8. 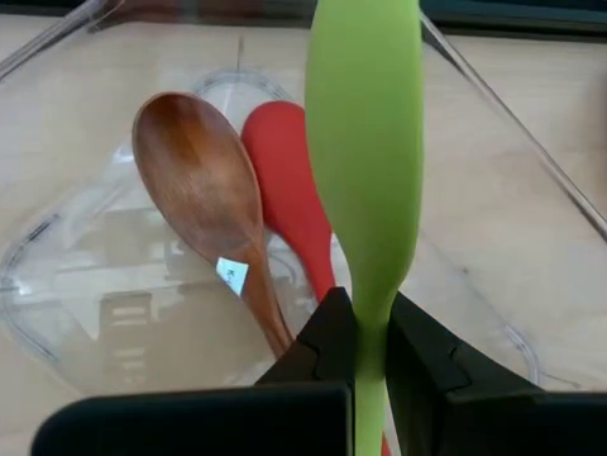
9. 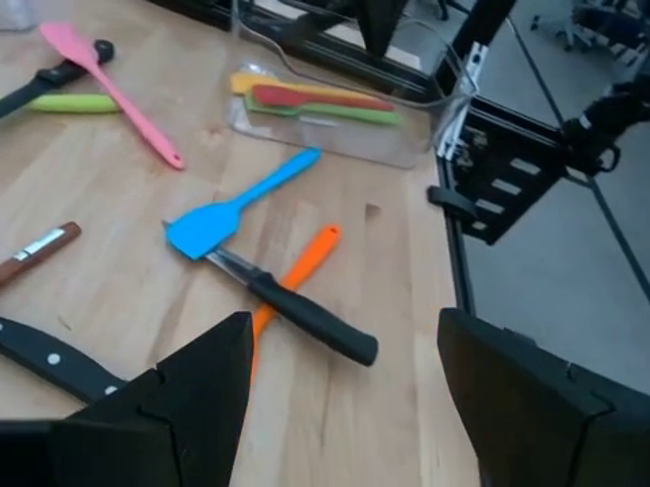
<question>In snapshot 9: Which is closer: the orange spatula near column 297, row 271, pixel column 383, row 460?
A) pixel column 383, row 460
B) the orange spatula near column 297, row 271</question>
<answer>A</answer>
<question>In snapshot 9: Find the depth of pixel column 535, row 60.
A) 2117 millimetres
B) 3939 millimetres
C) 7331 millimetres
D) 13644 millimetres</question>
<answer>B</answer>
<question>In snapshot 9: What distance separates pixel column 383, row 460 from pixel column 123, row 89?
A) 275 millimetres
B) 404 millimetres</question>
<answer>B</answer>
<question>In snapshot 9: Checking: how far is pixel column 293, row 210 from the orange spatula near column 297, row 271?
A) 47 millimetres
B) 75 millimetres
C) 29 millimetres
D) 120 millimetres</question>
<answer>B</answer>
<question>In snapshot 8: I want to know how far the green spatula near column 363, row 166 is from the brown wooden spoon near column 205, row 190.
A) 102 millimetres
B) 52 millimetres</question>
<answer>A</answer>
